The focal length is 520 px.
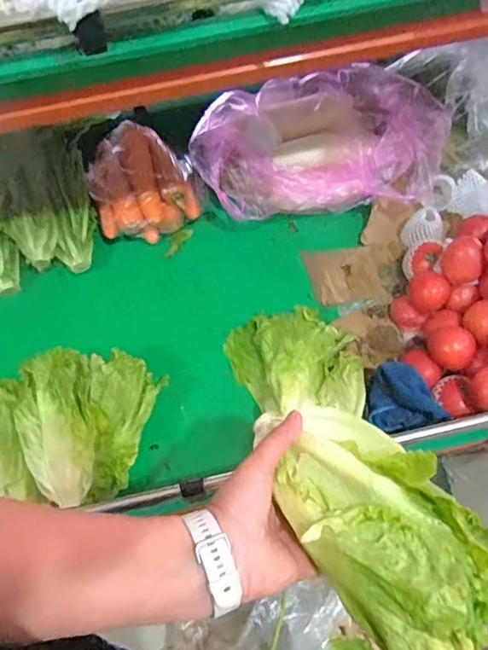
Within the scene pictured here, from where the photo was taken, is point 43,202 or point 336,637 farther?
point 336,637

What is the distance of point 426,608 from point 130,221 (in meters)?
0.793

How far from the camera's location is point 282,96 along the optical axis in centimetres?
99.4

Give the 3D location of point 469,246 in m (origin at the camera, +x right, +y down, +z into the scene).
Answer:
(0.359, -0.125, 0.820)

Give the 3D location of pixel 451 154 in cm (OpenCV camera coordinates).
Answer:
(40.1, -32.9, 99.6)

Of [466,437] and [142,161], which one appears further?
[142,161]

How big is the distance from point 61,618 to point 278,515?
178mm

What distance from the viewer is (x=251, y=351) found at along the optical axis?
85.7cm

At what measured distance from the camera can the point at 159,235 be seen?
98.4 cm

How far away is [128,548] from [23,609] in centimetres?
7.1

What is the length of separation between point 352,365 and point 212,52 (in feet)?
1.508

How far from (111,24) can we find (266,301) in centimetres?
73.2

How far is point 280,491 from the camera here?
411mm

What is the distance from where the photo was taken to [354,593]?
0.356 meters

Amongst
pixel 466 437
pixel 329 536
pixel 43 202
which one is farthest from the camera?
pixel 43 202

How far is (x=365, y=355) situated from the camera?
84.4cm

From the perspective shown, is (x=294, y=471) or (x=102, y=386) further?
(x=102, y=386)

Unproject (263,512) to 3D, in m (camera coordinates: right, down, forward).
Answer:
(0.014, 0.139, 0.384)

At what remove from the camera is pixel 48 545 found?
33.7 centimetres

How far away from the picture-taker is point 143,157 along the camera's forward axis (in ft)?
3.334

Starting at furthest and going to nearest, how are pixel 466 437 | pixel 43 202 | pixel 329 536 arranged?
pixel 43 202, pixel 466 437, pixel 329 536

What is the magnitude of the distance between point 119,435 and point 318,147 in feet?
2.001

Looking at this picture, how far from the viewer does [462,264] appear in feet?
2.712
